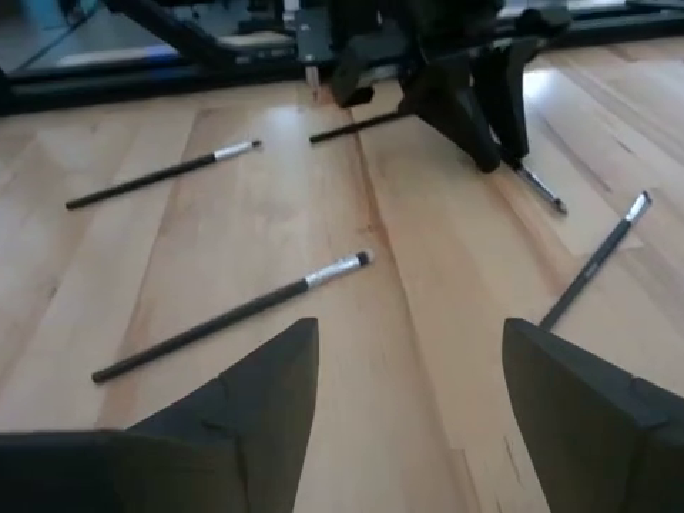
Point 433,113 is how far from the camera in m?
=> 0.314 m
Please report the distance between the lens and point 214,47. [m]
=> 0.446 m
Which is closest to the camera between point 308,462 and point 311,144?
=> point 308,462
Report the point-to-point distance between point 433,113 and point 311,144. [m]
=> 0.098 m
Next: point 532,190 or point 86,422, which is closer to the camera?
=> point 86,422
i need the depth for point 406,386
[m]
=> 0.190 m
